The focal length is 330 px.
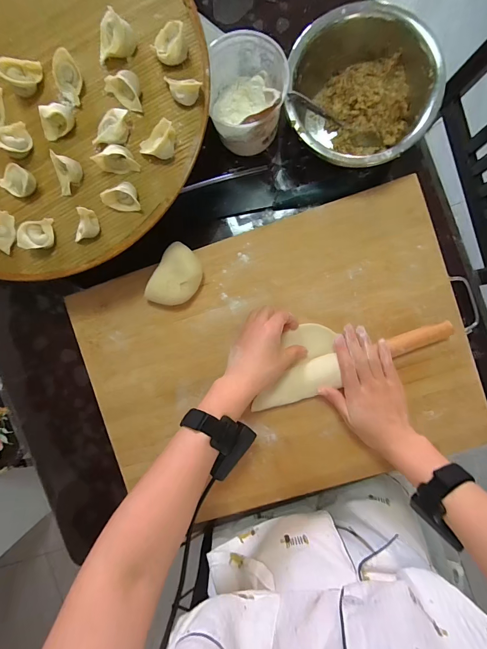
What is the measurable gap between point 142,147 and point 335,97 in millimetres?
297

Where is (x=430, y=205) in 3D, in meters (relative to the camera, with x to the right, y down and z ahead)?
(0.275, -0.175, 0.479)

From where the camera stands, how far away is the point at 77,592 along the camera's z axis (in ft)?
0.81

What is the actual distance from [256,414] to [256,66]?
19.40 inches

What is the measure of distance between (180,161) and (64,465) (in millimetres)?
517

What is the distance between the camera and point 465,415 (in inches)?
19.06

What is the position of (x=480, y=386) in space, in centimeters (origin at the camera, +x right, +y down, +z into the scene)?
(34.7, 9.1, 47.8)

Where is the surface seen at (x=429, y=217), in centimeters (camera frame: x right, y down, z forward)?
(27.2, -15.6, 47.6)

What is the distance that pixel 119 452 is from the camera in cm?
51.8

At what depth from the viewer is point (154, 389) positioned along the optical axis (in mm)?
515

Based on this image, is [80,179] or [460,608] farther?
[80,179]

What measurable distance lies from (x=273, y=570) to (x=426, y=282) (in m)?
0.44

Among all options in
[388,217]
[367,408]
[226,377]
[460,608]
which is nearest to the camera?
[460,608]

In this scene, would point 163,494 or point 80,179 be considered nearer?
point 163,494

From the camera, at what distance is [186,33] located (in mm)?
390

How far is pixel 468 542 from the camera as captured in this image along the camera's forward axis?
334mm

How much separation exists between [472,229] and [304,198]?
492mm

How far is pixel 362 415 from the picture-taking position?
0.43 m

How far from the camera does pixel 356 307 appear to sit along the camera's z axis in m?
0.48

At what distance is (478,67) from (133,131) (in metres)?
0.68

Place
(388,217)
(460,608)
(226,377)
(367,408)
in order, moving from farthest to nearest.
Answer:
(388,217), (367,408), (226,377), (460,608)

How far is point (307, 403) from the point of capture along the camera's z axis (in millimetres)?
502

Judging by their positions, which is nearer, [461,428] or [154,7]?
[154,7]
